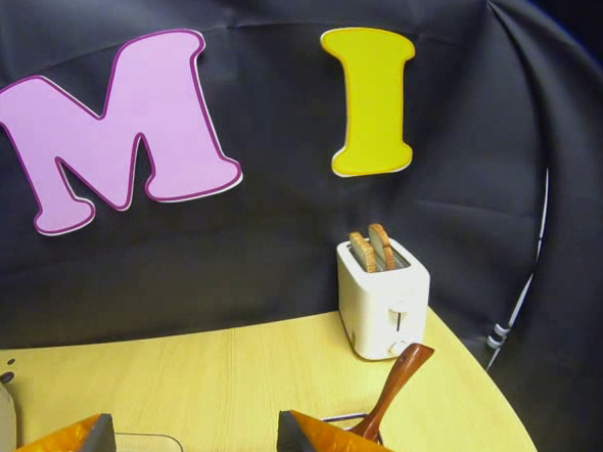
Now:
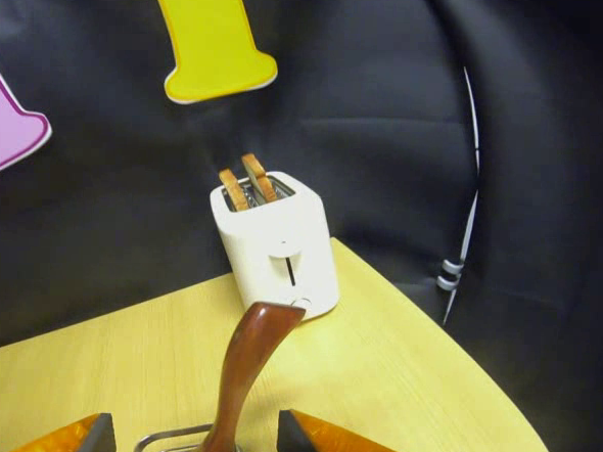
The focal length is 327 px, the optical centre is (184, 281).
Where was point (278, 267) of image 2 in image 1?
[392, 318]
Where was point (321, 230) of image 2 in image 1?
[425, 297]
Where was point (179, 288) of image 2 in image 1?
[292, 317]
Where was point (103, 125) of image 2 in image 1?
[280, 180]
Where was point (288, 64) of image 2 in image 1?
[420, 155]
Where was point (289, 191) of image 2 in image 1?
[405, 262]
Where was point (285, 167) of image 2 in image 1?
[398, 237]
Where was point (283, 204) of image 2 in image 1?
[402, 272]
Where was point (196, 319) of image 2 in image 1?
[309, 346]
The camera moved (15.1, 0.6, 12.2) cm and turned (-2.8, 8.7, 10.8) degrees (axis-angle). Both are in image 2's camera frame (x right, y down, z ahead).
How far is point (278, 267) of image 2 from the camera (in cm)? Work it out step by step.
In image 1: (392, 318)
Lens distortion: too large to triangulate
Estimated depth ≈ 36.8 cm
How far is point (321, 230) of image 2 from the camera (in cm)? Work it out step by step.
In image 1: (425, 297)
Lens distortion: too large to triangulate
Estimated depth ≈ 34.9 cm
